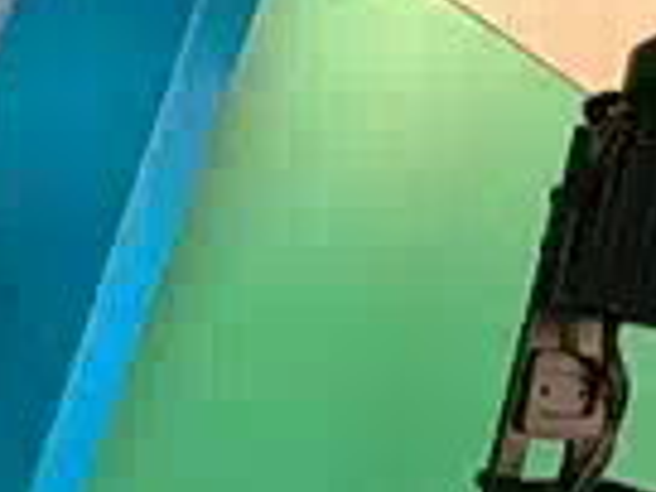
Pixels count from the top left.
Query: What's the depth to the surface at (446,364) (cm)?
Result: roughly 56.0 centimetres
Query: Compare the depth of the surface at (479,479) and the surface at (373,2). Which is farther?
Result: the surface at (373,2)
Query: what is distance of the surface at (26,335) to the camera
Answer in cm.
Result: roughly 28.7 centimetres
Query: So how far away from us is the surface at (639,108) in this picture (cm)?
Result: roughly 24.4 centimetres
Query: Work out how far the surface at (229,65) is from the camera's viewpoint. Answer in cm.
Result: roughly 28.4 centimetres
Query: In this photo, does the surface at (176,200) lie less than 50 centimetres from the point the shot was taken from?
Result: yes
